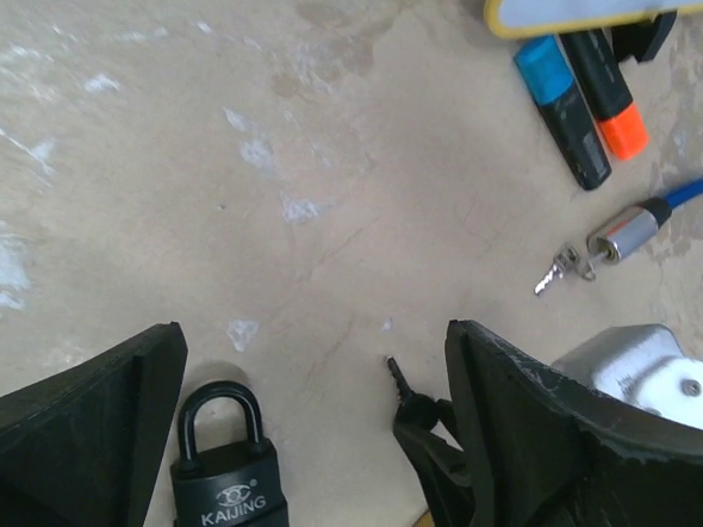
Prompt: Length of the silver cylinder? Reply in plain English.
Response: 4.5 cm end to end.

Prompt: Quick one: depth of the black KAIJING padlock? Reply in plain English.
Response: The black KAIJING padlock sits about 24.8 cm away.

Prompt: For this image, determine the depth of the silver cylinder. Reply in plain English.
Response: 33.8 cm.

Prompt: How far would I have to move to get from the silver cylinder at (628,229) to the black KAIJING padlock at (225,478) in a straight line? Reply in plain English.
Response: I get 29.1 cm.

